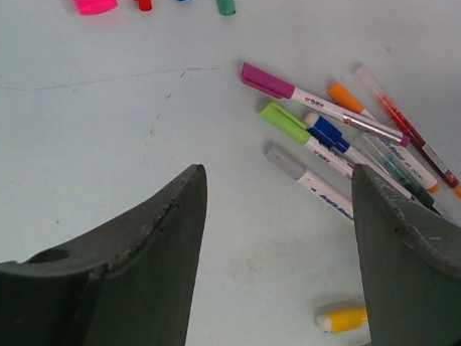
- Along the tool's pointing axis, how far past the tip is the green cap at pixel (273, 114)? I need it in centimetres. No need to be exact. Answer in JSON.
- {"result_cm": 12}
